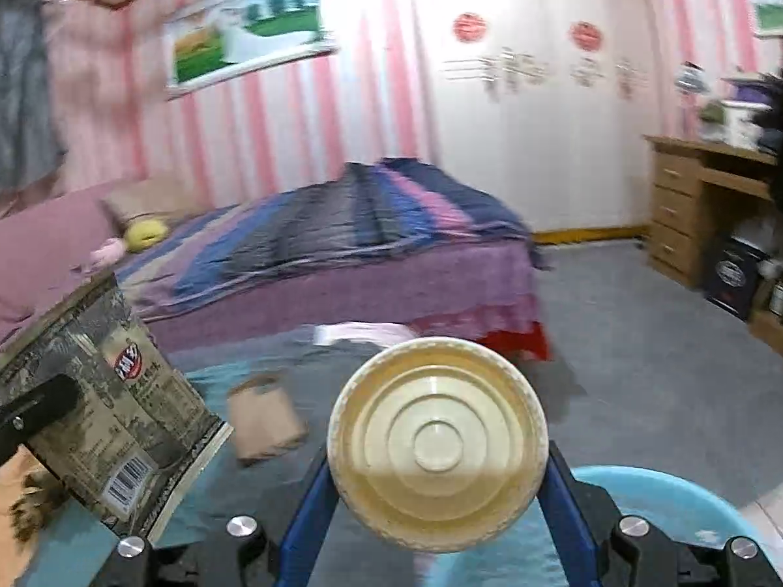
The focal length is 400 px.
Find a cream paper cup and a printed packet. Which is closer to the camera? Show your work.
Cream paper cup: at (438, 443), depth ≈ 11.1 cm
Printed packet: at (109, 411), depth ≈ 14.7 cm
Compare the depths: 11.1 < 14.7
Closer: cream paper cup
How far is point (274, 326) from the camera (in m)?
0.995
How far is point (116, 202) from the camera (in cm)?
188.7
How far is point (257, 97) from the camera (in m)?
2.244
